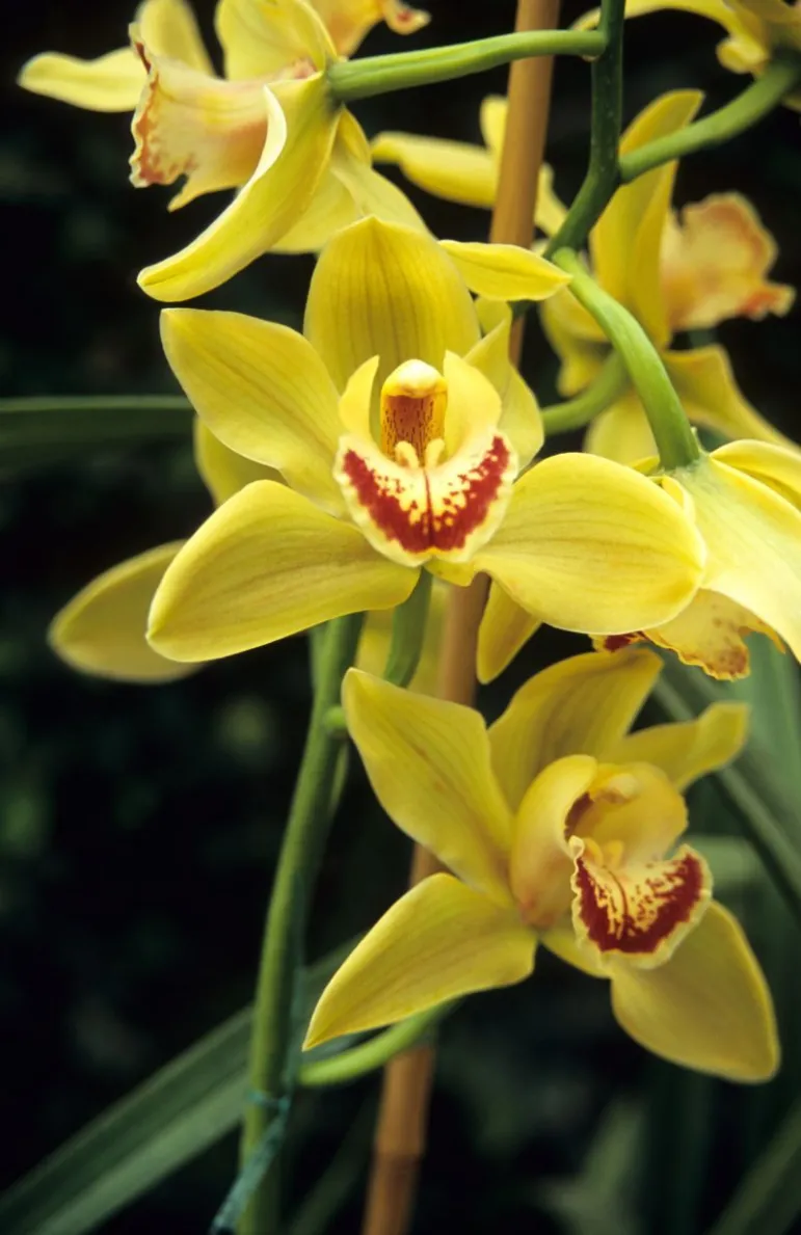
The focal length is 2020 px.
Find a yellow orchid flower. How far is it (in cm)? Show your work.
Location: (402, 459)
Opposite edges: (197, 411), (691, 527)
Size in the image = √((691 - 197)² + (527 - 411)²) = 507 px
Real size ≈ 8.0 cm
Depth = focal length × real size / size in the image = 2020 × 8.0 / 507 = 31.9 cm
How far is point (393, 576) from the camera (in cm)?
32.3
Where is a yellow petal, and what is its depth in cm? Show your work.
Location: (267, 576)
Opposite edges: (151, 609), (416, 572)
Size in the image = √((416 - 151)² + (609 - 572)²) = 268 px
Real size ≈ 4.1 cm
Depth = focal length × real size / size in the image = 2020 × 4.1 / 268 = 30.9 cm
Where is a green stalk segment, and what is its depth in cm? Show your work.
Location: (454, 62)
Opposite edges: (330, 84), (603, 34)
Size in the image = √((603 - 330)² + (84 - 34)²) = 278 px
Real size ≈ 4.3 cm
Depth = focal length × real size / size in the image = 2020 × 4.3 / 278 = 31.2 cm
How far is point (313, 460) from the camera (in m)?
0.33
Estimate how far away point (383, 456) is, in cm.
32.7
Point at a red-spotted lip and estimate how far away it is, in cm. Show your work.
Location: (428, 498)
Opposite edges: (346, 501), (508, 494)
Size in the image = √((508 - 346)² + (501 - 494)²) = 162 px
Real size ≈ 2.5 cm
Depth = focal length × real size / size in the image = 2020 × 2.5 / 162 = 31.2 cm
